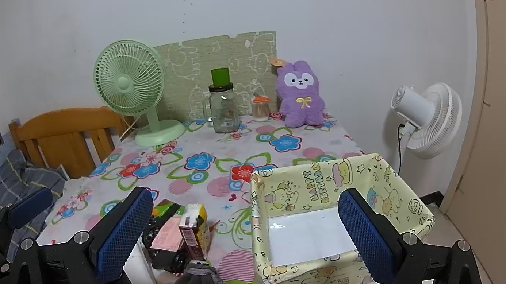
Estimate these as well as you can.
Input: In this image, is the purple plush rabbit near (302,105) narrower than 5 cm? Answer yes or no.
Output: No.
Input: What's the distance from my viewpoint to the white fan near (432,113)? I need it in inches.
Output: 22.4
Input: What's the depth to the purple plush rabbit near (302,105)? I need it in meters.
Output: 0.632
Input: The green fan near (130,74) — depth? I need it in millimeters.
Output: 516
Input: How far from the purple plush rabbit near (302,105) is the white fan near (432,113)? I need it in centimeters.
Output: 47.8
